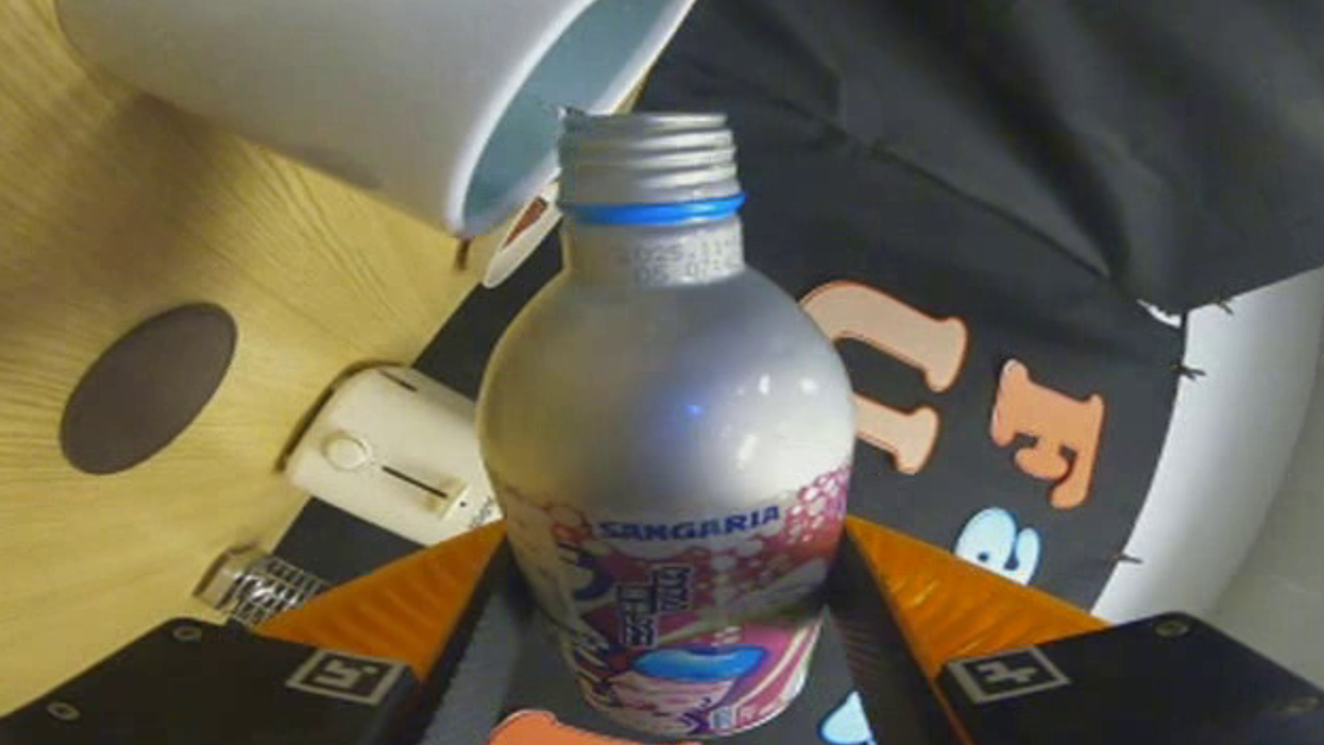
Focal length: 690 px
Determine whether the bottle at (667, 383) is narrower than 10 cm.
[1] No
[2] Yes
[2]
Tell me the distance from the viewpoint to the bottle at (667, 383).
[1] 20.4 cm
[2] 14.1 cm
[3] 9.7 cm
[3]
